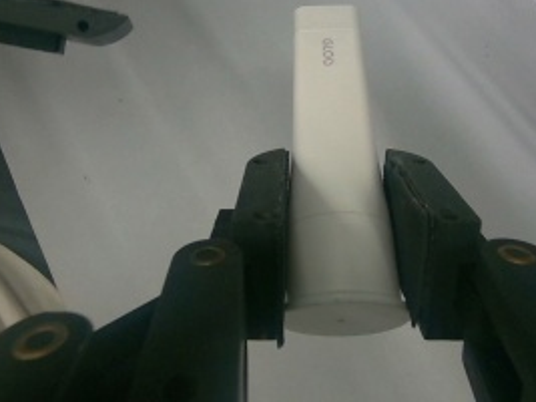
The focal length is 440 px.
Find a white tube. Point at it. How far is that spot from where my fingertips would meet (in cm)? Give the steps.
Where the fingertips would meet: at (330, 185), depth ~ 11.2 cm
White tube: at (346, 302), depth ~ 7.2 cm
Forward = object depth - fingertip depth = 7.2 - 11.2 = -4.0 cm
Right of the fingertips ~ -0.1 cm
Down from the fingertips ~ 1.7 cm
Straight-line distance = sqrt(forward**2 + right**2 + down**2) = sqrt((-4.0)**2 + (-0.1)**2 + 1.7**2) = 4.3 cm
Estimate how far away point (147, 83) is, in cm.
21.5
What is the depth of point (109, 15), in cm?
12.3
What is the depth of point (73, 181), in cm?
21.6
